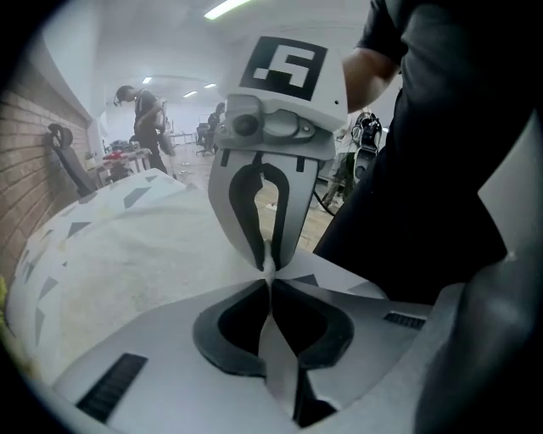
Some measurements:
> So how far away from us is the spot at (175, 263) in this picture?
5.0 inches.
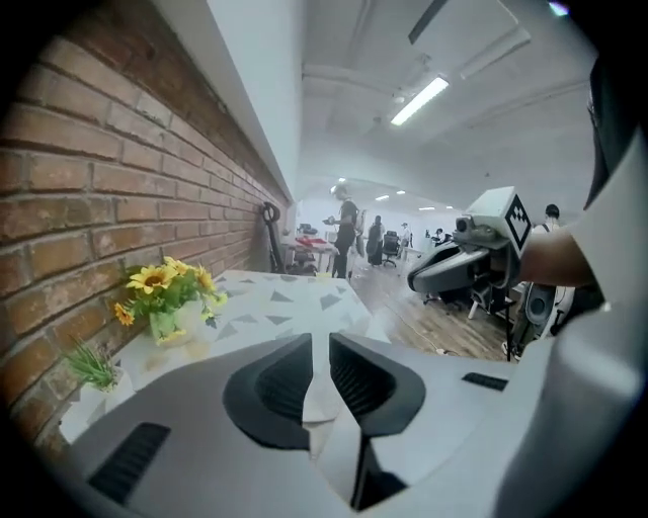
> So how far away from us is the spot at (403, 304) in this picture?
83.6 inches.
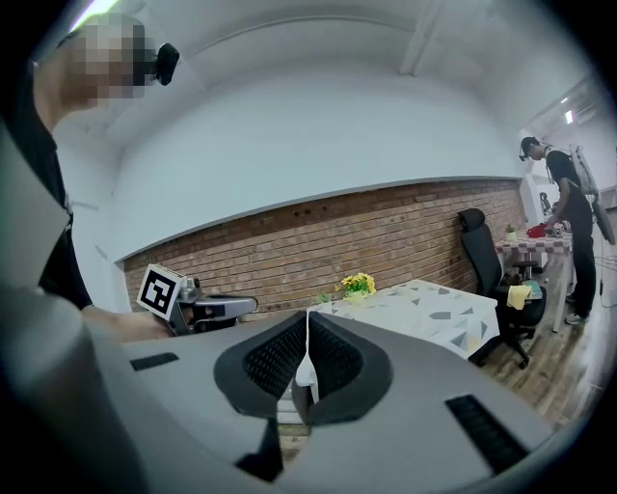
> So how far away from us is the spot at (311, 181) in this picture?
32.2 inches.
